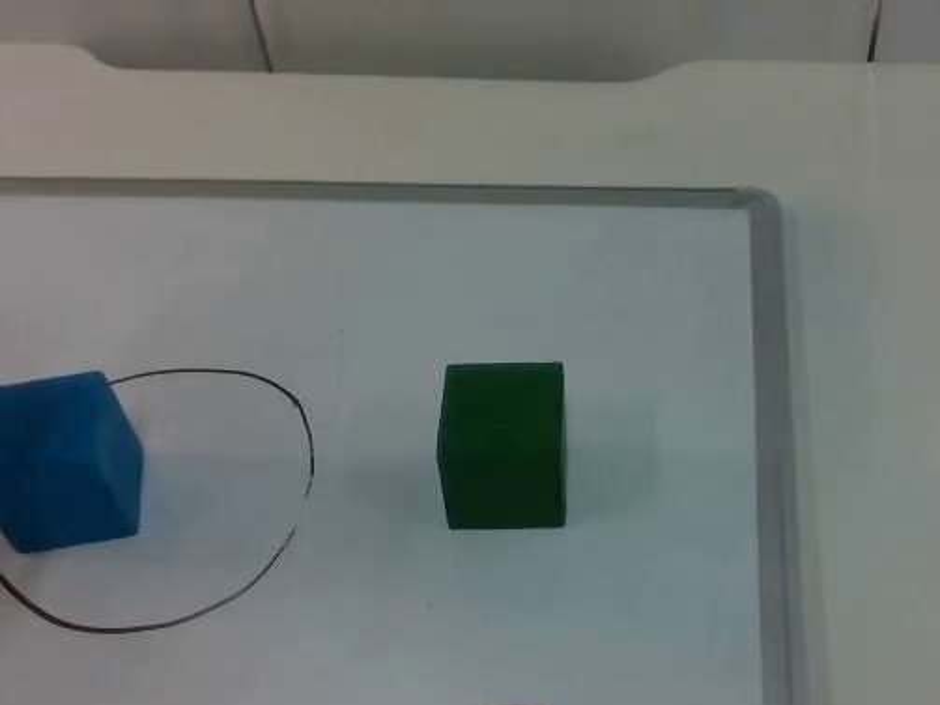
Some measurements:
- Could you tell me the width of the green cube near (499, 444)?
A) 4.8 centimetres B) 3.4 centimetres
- A
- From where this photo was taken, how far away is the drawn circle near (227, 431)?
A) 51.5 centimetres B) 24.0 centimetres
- A
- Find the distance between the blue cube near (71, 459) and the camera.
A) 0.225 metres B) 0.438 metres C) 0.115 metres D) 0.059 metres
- B
